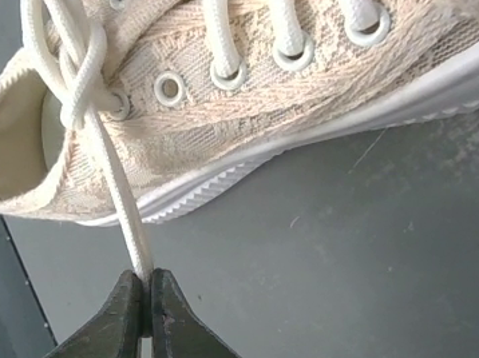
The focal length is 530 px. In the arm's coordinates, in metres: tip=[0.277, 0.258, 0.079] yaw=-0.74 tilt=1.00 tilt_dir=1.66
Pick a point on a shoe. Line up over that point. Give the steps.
Shoe: pixel (276, 20)
Where the gripper would land: (290, 234)
Error right in the image: about 0.033 m (measured parallel to the ground, though from here the point appears left of the landing spot)
Error up in the image: about 0.069 m
Image right, in the arm's axes = (cos(yaw), sin(yaw)) = (cos(-0.74), sin(-0.74)) = (0.738, -0.674)
Image up, in the arm's axes = (-sin(yaw), cos(yaw)) = (0.674, 0.738)
Move = error right * image right + error up * image up = 0.033 * (0.738, -0.674) + 0.069 * (0.674, 0.738) = (0.071, 0.029) m
Target = tip + move = (0.277, 0.258) + (0.071, 0.029) = (0.348, 0.287) m
Length of the move = sqrt(0.071^2 + 0.029^2) = 0.077 m
Already lined up (within 0.02 m)? 0.077 >= 0.02, so no
